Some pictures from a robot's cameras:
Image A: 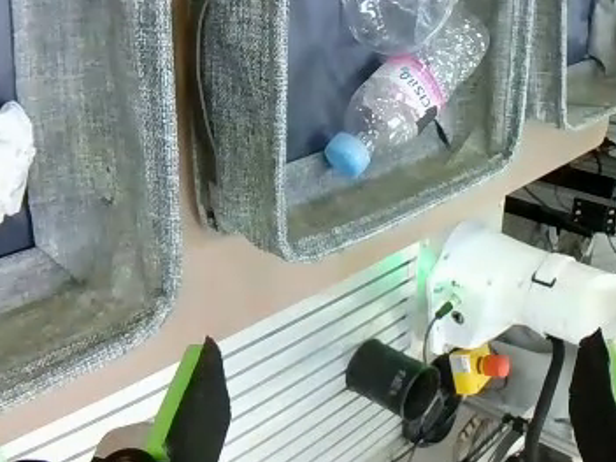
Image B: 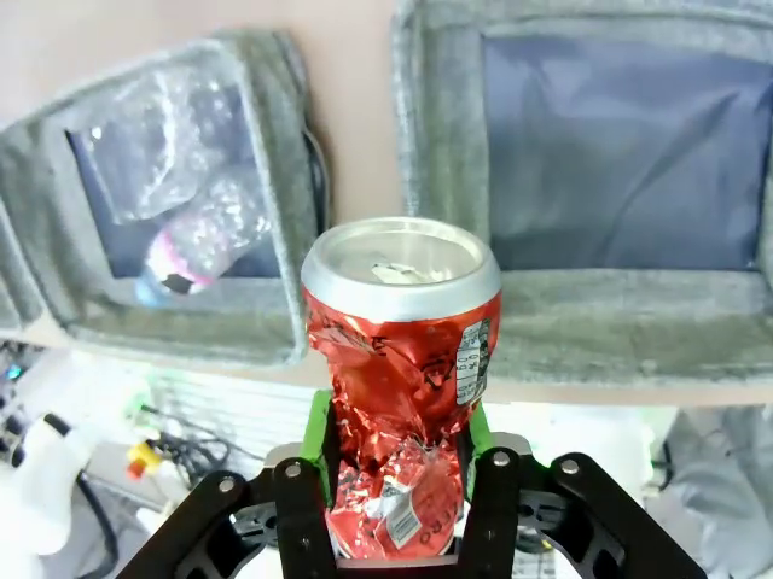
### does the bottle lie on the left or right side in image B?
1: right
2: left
2

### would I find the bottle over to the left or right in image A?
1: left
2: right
2

